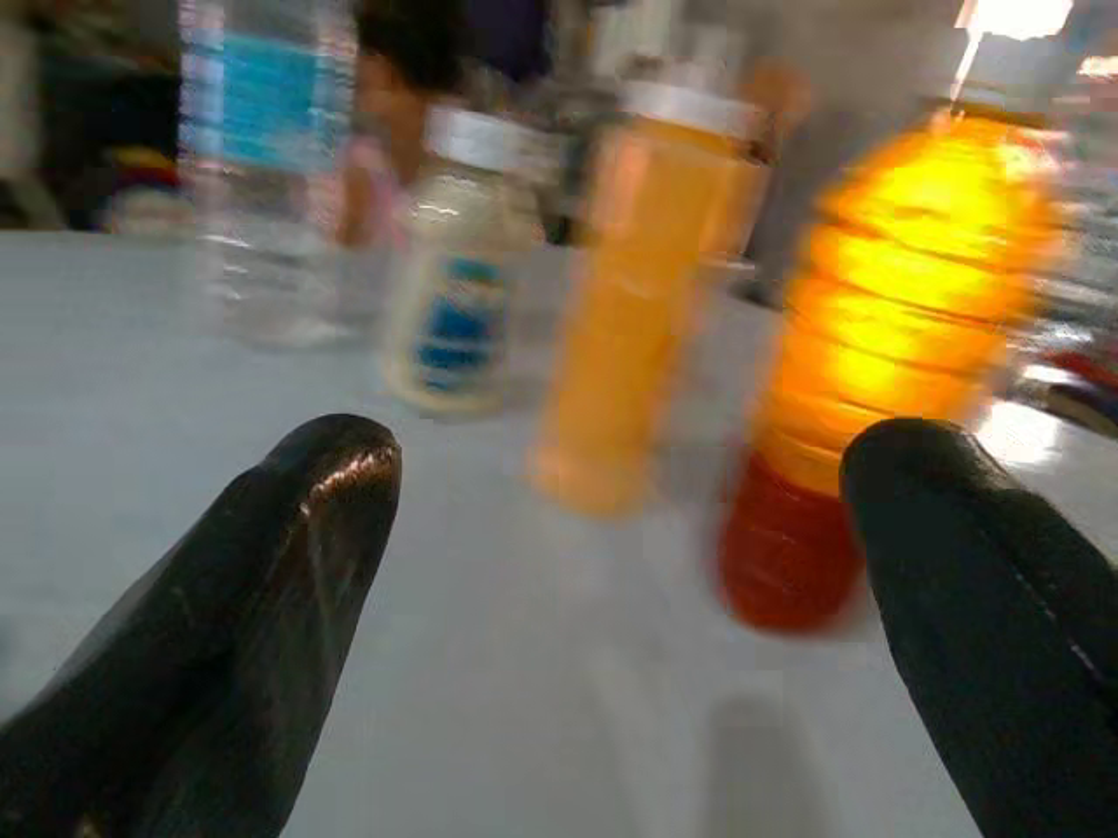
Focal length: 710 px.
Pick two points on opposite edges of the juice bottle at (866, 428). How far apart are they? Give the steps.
Physical span: about 16.9 cm
Edges: (800, 629), (974, 107)
Apparent span = sqrt((974 - 800)^2 + (629 - 107)^2) = 550 px
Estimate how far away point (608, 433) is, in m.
0.28
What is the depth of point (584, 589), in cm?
25.5
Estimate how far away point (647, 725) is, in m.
0.20
